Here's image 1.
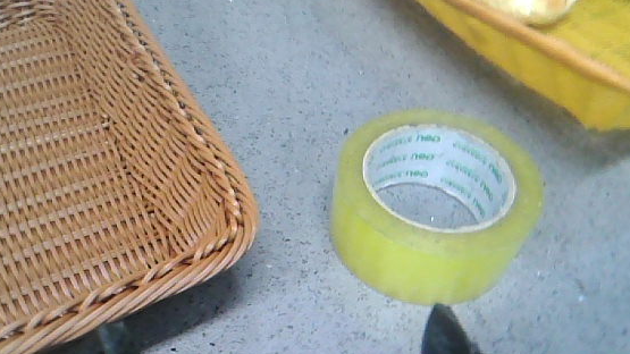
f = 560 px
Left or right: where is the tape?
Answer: Right
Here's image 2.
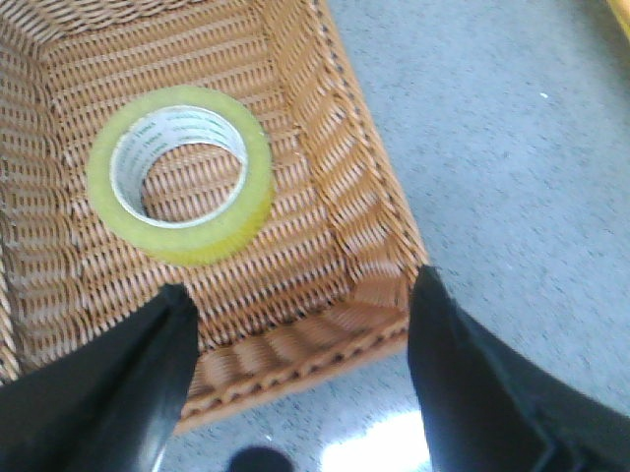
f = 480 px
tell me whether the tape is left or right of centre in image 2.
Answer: Left
